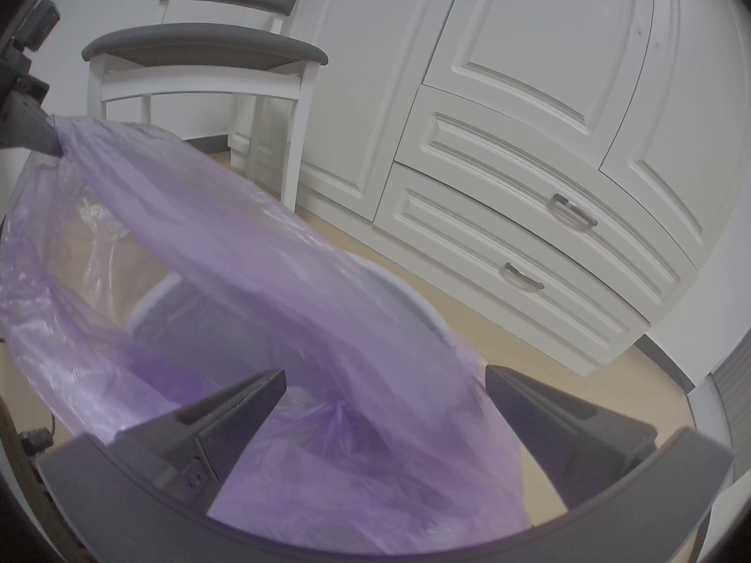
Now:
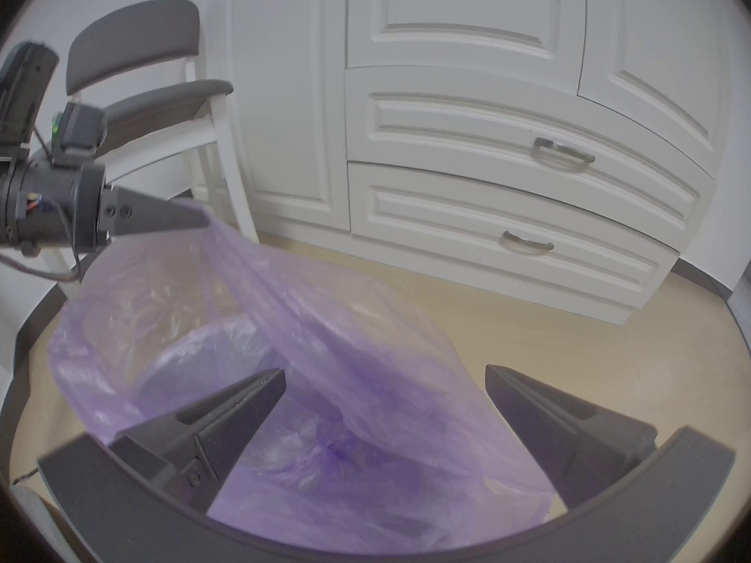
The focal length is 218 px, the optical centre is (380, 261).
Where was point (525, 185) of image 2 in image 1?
[535, 228]
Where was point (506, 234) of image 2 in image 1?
[507, 265]
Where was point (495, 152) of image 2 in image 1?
[520, 194]
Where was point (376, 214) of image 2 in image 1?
[402, 215]
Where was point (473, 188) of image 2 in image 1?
[493, 218]
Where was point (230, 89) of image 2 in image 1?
[325, 61]
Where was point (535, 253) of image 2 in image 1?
[527, 288]
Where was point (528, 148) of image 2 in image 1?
[547, 199]
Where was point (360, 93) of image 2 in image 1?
[426, 109]
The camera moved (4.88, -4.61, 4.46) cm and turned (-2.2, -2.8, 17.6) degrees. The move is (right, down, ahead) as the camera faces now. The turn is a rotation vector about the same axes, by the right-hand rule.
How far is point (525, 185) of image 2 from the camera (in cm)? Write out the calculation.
Match in image 1: (535, 228)
Lens distortion: too large to triangulate
Depth by eye ≈ 33.1 cm
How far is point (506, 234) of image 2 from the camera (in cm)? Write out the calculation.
Match in image 1: (507, 265)
Lens distortion: too large to triangulate
Depth by eye ≈ 40.0 cm
